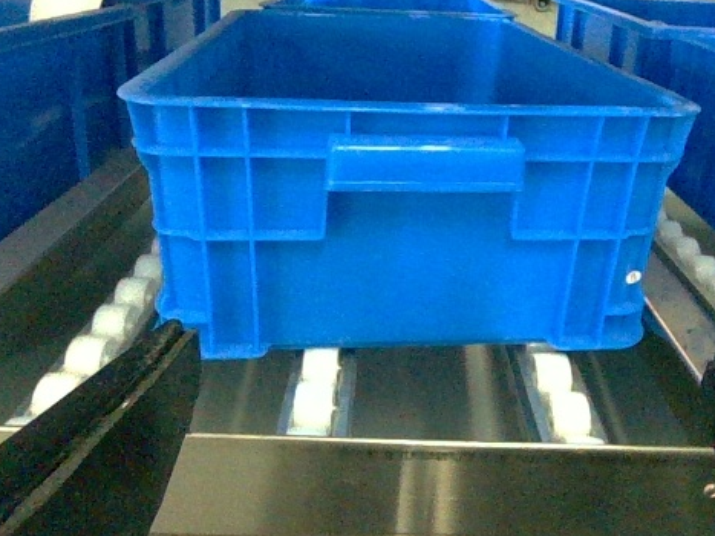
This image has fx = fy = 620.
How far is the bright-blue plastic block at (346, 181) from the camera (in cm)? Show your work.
True span: about 28.7 cm
Edges: (151, 187), (669, 173)
Span in the image = sqrt((669 - 151)^2 + (187 - 173)^2) = 518 px
Distance from the camera = focal length * true span / span in the image = 620 * 28.7 / 518 = 34.4 cm
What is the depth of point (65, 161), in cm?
56.9
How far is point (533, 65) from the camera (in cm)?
61.1
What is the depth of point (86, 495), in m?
0.07
